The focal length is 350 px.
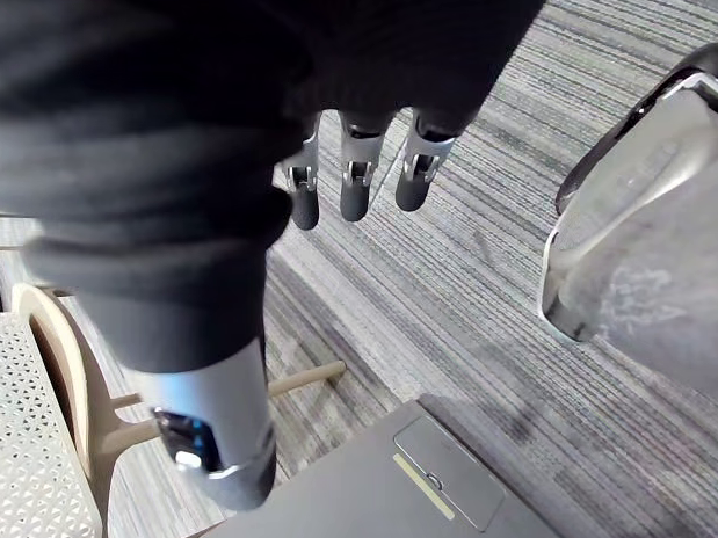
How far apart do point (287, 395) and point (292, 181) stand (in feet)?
2.500

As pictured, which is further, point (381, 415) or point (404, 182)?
point (381, 415)

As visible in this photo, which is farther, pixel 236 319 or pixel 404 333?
pixel 404 333

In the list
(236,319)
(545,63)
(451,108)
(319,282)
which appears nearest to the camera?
(236,319)

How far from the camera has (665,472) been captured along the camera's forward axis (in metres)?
0.404

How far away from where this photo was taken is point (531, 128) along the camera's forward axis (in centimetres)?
47.0

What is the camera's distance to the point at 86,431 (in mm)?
395

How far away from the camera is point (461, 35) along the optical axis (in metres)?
0.065

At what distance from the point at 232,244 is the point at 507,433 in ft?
1.863

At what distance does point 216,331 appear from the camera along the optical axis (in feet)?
0.190

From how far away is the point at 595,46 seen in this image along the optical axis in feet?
1.394

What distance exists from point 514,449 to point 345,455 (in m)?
0.247

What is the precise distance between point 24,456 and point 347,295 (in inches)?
19.67

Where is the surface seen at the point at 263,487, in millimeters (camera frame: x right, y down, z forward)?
(-23, 54, 83)

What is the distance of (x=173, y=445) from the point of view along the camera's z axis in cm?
6.9

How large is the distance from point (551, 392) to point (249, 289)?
52.2cm

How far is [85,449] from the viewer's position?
385 mm

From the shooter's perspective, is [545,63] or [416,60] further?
[545,63]

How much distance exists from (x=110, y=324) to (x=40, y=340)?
61.9 cm

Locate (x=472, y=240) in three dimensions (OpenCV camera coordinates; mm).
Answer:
(167, -42, 523)

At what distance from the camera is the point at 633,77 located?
0.405 meters

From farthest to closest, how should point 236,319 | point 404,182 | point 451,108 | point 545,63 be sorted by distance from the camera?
1. point 545,63
2. point 404,182
3. point 451,108
4. point 236,319

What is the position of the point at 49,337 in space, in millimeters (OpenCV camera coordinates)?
(-442, 99, 480)
